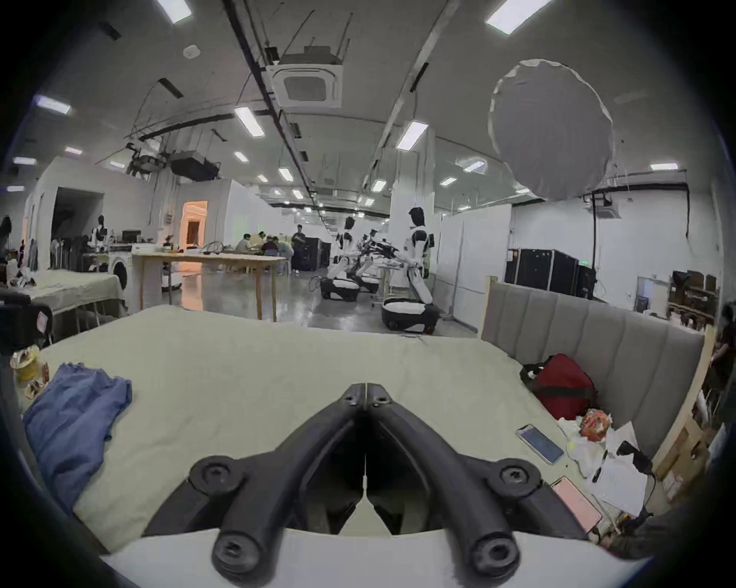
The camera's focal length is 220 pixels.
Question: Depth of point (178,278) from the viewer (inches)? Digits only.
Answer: 120

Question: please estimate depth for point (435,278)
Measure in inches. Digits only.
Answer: 163

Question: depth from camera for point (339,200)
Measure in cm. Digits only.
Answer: 823

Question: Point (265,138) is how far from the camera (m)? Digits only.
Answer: 5.75

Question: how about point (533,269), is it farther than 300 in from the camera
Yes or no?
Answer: No

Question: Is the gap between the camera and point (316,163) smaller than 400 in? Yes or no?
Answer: Yes

